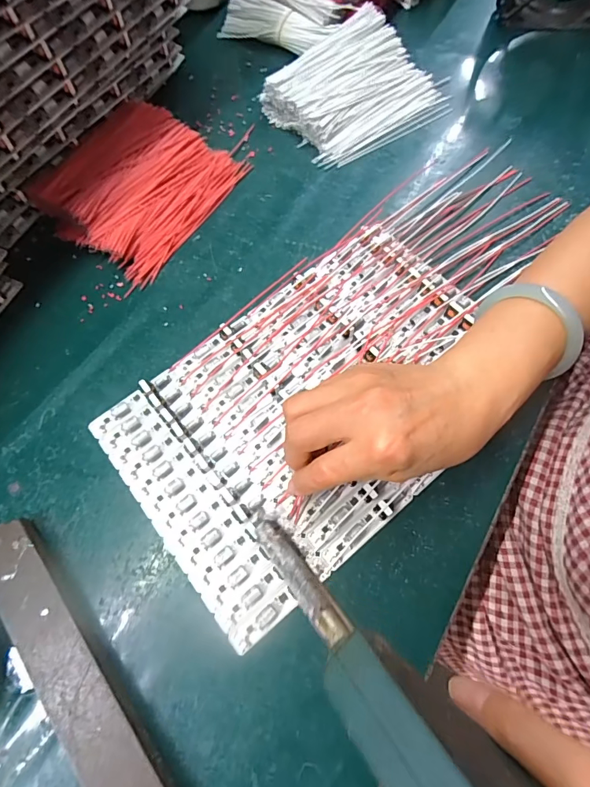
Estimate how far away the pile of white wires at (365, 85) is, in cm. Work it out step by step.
Edge pixels: (270, 124), (396, 30)
Real size ≈ 15.5 cm
Size in pixels = √((396 − 270)² + (124 − 30)²) = 157 px
Focal length ≈ 420 px
Distance = focal length × real size ÷ size in pixels = 420 × 15.5 ÷ 157 = 41.5 cm
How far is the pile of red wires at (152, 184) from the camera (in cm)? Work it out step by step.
Edge pixels: (247, 134), (124, 273)
Real size ≈ 16.9 cm
Size in pixels = √((247 − 124)² + (273 − 134)²) = 186 px
Distance = focal length × real size ÷ size in pixels = 420 × 16.9 ÷ 186 = 38.2 cm
